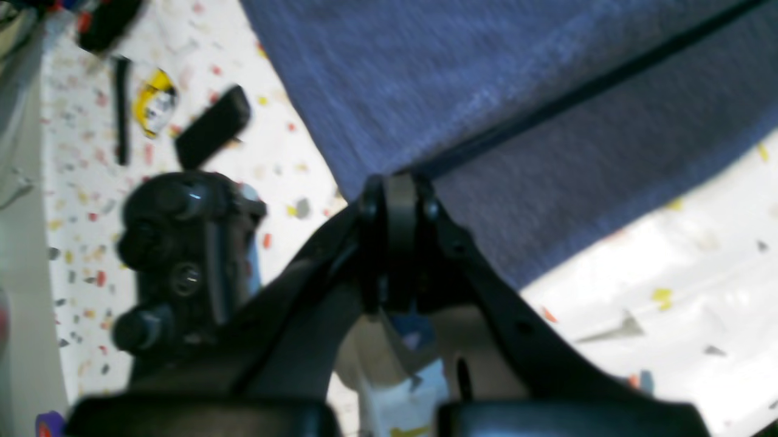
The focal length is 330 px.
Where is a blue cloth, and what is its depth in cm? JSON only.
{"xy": [409, 73], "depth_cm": 17.7}
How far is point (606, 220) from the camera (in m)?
0.132
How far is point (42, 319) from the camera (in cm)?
31.4
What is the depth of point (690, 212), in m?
0.122
